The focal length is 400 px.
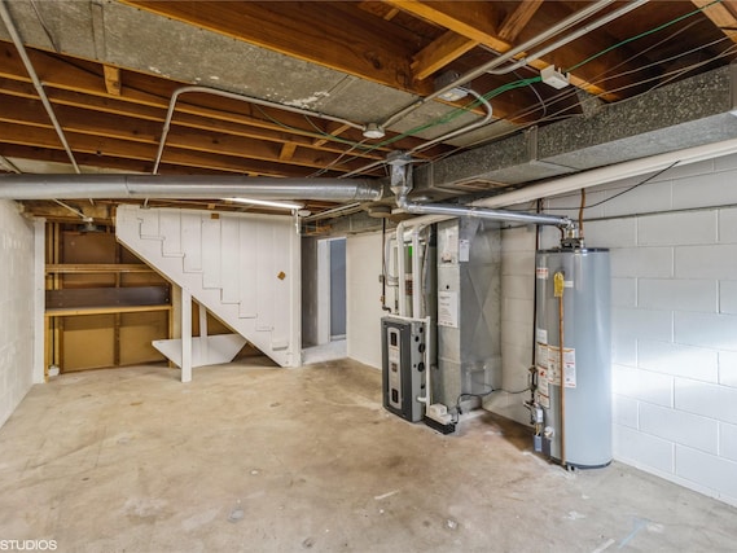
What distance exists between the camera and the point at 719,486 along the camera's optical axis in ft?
7.44

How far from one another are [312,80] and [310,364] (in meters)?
4.44

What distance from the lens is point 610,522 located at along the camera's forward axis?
6.89 ft

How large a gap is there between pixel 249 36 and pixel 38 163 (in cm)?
263

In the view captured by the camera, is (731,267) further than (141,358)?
No

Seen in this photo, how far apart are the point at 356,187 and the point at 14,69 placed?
186 cm

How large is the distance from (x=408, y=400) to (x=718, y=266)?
233 centimetres

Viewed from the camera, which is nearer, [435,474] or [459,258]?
[435,474]

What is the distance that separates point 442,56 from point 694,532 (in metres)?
2.61

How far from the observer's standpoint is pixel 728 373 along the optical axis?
222 centimetres

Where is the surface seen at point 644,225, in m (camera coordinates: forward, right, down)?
(2.56, 1.79, -0.33)

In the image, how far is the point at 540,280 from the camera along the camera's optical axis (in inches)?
110

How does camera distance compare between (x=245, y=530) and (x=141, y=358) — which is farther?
(x=141, y=358)

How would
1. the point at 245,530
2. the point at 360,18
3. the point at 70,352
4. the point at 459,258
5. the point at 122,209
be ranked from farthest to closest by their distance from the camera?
1. the point at 70,352
2. the point at 122,209
3. the point at 459,258
4. the point at 245,530
5. the point at 360,18

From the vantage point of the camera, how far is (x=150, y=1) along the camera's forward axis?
1.17 metres

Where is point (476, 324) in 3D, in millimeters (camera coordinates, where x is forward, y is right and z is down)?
(3378, 919, 409)

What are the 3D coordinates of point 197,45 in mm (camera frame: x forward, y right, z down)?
(1386, -600, -809)

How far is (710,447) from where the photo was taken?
7.53ft

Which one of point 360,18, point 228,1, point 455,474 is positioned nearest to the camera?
point 228,1

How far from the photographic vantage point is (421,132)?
2.25 m

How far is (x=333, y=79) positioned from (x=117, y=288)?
17.0ft

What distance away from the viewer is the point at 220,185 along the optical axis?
238 centimetres

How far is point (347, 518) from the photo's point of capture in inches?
85.2
